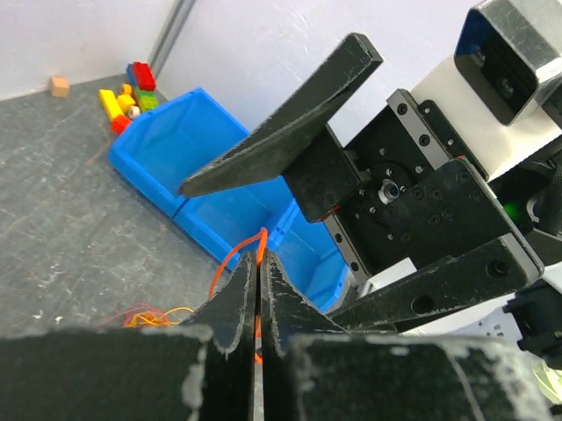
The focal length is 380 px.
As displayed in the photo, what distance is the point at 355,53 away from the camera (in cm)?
18.1

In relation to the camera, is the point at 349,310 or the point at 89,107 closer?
the point at 349,310

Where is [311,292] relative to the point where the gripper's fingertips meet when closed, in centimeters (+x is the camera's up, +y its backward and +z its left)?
(-14.3, -60.5, -6.8)

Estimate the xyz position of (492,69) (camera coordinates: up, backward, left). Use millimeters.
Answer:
(57, -155, -85)

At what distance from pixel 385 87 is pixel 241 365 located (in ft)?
2.46

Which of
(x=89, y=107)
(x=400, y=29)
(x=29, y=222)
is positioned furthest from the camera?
(x=89, y=107)

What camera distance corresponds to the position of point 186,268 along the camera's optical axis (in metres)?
0.64

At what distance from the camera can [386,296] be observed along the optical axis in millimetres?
170

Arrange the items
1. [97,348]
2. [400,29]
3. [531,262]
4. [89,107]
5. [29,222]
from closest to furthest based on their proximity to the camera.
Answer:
[97,348] → [531,262] → [29,222] → [400,29] → [89,107]

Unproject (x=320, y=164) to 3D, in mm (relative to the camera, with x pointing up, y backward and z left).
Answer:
(27, -225, -23)

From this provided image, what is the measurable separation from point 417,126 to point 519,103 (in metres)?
0.04

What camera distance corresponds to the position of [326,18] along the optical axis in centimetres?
71.0

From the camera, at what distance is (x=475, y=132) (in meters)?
0.18

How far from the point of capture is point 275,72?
0.79 meters

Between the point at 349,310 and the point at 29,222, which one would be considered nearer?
the point at 349,310

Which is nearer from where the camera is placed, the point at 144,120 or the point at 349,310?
the point at 349,310

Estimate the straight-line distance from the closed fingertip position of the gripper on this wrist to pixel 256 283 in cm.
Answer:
3.9

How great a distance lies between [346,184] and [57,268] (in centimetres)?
47.0

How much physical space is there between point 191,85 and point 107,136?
273 millimetres

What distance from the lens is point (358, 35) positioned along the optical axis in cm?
18.2

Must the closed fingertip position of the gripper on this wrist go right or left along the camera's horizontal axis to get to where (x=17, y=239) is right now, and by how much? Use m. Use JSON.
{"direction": "left", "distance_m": 0.356}

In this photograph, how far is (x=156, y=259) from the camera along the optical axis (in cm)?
61.9

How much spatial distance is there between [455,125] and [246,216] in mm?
641

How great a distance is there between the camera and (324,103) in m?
0.19

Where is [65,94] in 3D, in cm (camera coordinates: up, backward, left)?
(21.8, -68.3, 40.3)

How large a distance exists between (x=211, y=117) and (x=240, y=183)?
1.983 feet

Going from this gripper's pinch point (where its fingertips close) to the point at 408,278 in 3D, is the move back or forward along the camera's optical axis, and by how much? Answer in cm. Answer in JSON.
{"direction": "forward", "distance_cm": 2.1}
